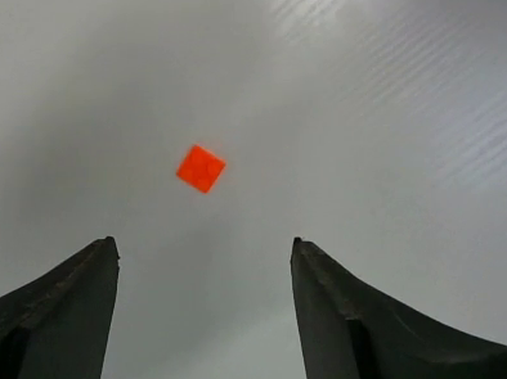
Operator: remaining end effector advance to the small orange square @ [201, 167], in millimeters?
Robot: 65
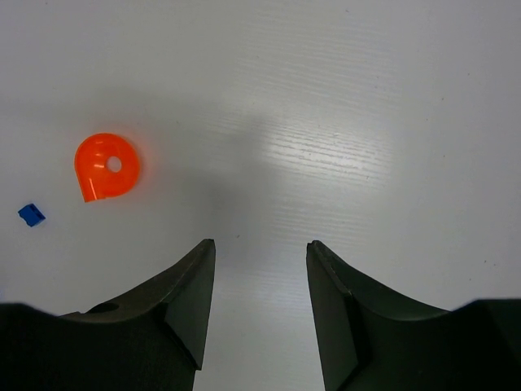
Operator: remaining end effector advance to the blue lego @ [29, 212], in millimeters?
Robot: 77
